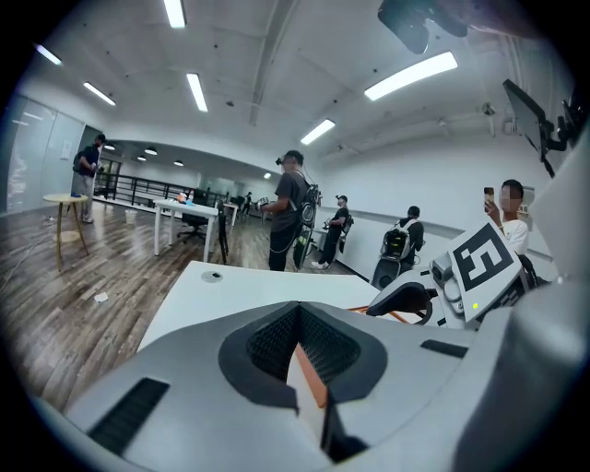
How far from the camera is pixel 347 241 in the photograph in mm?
3350

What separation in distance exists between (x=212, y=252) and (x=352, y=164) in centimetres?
393.8

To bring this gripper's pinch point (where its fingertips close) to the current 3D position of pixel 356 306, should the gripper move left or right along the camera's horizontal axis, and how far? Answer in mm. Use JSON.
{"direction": "right", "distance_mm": 193}

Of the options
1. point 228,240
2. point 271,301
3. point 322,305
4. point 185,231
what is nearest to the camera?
point 322,305

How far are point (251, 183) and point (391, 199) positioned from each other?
4240 millimetres

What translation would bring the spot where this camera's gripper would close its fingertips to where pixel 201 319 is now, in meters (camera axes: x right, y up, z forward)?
(-0.201, -0.119, 0.112)

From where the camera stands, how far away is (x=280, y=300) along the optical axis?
369mm

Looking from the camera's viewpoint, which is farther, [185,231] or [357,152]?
[357,152]

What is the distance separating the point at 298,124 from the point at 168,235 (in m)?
3.955

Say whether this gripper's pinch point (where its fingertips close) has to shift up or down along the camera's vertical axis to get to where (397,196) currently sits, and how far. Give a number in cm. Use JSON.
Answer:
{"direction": "up", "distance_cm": 75.4}

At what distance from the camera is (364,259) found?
9.198 feet

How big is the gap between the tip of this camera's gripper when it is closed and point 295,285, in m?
0.393

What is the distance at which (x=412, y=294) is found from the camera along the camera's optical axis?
0.158 metres

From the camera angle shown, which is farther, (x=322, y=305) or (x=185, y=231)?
(x=185, y=231)

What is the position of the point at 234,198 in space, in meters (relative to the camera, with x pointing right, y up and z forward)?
(-2.187, 1.226, 4.533)

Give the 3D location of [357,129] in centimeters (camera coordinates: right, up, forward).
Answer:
(134.1, 234.9, 256.1)

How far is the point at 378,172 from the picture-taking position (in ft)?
8.825

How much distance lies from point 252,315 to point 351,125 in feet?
12.090

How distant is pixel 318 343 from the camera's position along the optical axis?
77 mm

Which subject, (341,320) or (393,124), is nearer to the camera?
(341,320)

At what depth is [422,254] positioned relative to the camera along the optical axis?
174.2 cm

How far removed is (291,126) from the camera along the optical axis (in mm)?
3244

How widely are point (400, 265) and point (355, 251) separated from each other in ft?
5.475

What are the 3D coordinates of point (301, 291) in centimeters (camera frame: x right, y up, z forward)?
(1.5, -19.5, 44.8)

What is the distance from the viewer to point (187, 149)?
314.9 centimetres

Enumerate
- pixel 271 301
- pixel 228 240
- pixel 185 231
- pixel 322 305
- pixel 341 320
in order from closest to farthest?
pixel 341 320, pixel 322 305, pixel 271 301, pixel 185 231, pixel 228 240

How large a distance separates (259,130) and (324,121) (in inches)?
91.75
